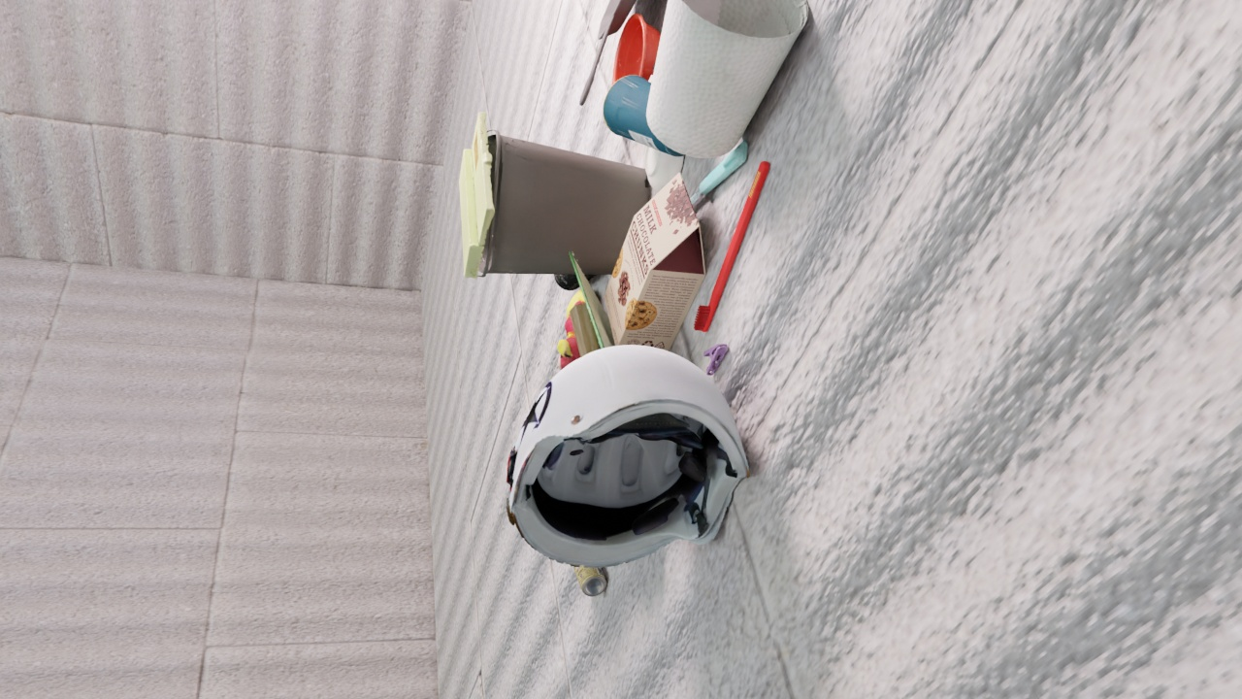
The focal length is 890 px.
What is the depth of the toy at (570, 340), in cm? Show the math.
Opposite edges: (576, 291), (568, 364)
True span across the view ≈ 11.7 cm
Span in the image = sqrt((576 - 568)^2 + (364 - 291)^2) = 73 px
Depth = focal length * true span / span in the image = 890 * 11.7 / 73 = 142.6 cm
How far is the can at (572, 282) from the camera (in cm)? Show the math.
Opposite edges: (554, 279), (599, 279)
True span across the view ≈ 7.4 cm
Span in the image = 599 - 554 = 45 px
Depth = focal length * true span / span in the image = 890 * 7.4 / 45 = 146.4 cm
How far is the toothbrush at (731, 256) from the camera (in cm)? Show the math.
Opposite edges: (769, 162), (698, 330)
True span across the view ≈ 19.6 cm
Span in the image = sqrt((769 - 698)^2 + (330 - 162)^2) = 182 px
Depth = focal length * true span / span in the image = 890 * 19.6 / 182 = 95.8 cm
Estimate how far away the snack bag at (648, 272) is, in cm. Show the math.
Opposite edges: (680, 175), (616, 343)
True span across the view ≈ 21.6 cm
Span in the image = sqrt((680 - 616)^2 + (343 - 175)^2) = 180 px
Depth = focal length * true span / span in the image = 890 * 21.6 / 180 = 106.8 cm
